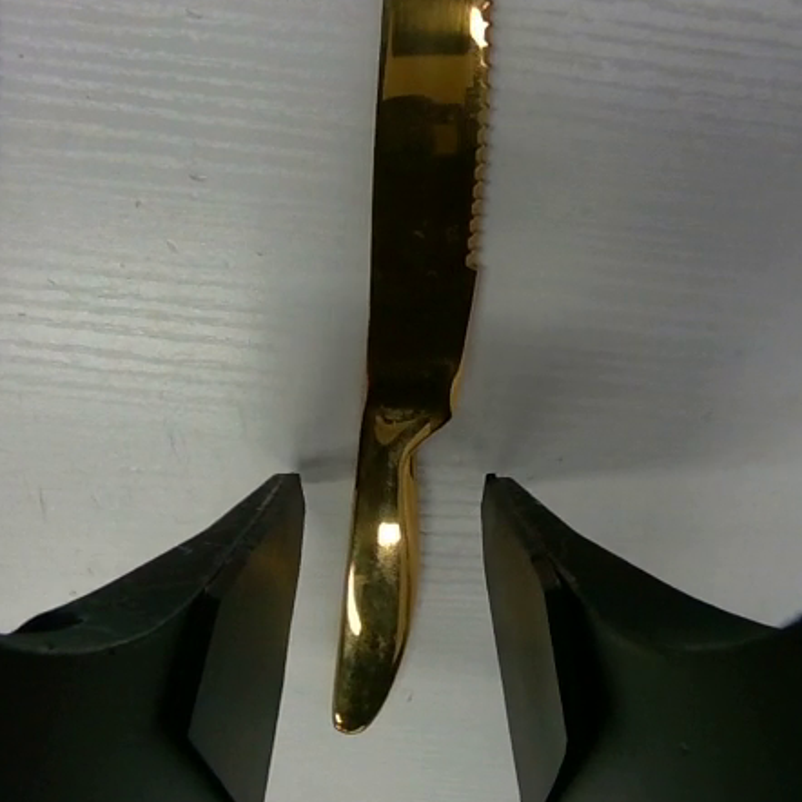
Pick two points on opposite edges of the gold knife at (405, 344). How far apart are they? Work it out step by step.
True size ~ 1.8 cm
Endpoints: (368, 342), (464, 349)
Size in pixels = sqrt((464 - 368)**2 + (349 - 342)**2) = 96 px
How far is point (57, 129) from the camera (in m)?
0.119
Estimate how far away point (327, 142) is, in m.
0.119
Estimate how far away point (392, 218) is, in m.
0.124
